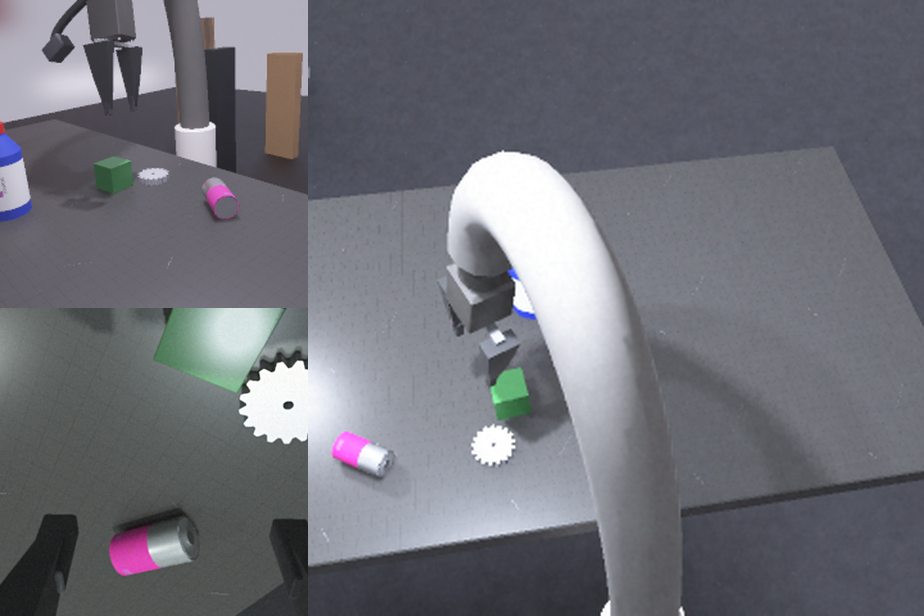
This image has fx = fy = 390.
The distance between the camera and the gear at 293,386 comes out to 21 cm.
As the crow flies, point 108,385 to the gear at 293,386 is 11 cm.
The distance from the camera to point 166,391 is 23 cm.
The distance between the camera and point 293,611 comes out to 175 cm.
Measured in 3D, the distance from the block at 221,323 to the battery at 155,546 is 17 cm.
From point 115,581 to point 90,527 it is 8 cm.
